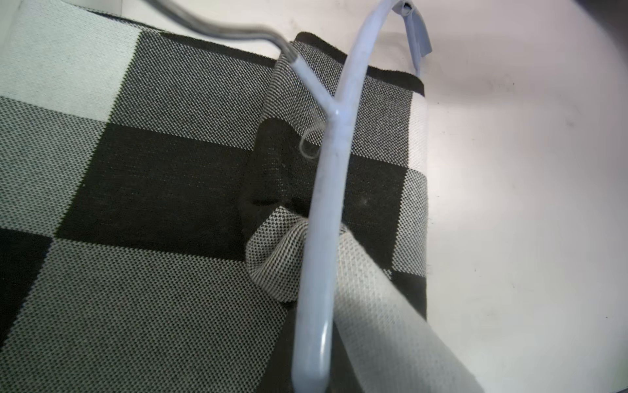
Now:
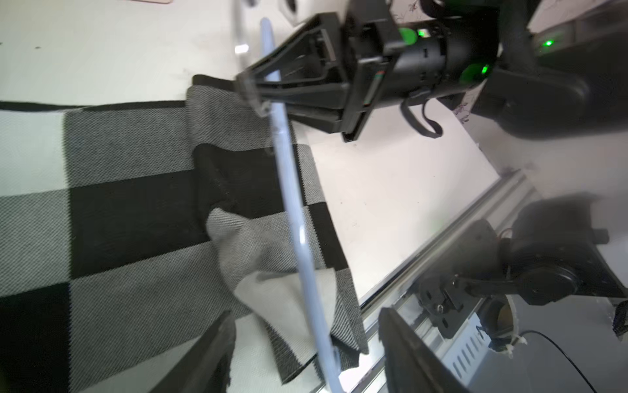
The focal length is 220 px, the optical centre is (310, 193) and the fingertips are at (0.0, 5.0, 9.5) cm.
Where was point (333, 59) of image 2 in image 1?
out of view
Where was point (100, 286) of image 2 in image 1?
[81, 260]
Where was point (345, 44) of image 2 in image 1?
out of view
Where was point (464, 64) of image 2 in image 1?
out of view
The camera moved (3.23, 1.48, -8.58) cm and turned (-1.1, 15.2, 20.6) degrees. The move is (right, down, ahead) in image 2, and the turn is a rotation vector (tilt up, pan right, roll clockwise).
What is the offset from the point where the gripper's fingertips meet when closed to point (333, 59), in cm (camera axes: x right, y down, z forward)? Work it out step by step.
Match in image 1: out of view, so can't triangulate
Estimated depth ≈ 14.0 cm
Right of the camera ≈ 1.5 cm
Down from the camera ≈ -8.0 cm
From the fingertips = (right, down, depth) - fingertips = (1.5, -8.0, 14.0) - (0.0, 5.0, 9.5) = (1.5, -13.0, 4.5) cm
Between the fingers? no
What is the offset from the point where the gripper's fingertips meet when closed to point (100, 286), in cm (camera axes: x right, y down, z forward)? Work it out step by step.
Match in image 1: (81, 260)
Lens distortion: small
Corrected for the turn = (81, 260) rotated by (1.1, -15.2, -20.6) degrees = (-23, 400)
Disparity in x = -23 - 100 = -123 px
Pixels from centre = -23 - 310 = -333 px
Depth = (focal length × move right - pixels from centre × move ahead) / disparity = (220 × 3.23 - (-333) × (-8.58)) / (-123) = (710.6 - 2857.14) / (-123) = -2146.54 / (-123) = 17.5 cm
Right of the camera ≈ -16.7 cm
Down from the camera ≈ 6.9 cm
From the fingertips = (right, down, depth) - fingertips = (-16.7, 6.9, 17.5) - (0.0, 5.0, 9.5) = (-16.7, 1.9, 8.0) cm
Between the fingers? no
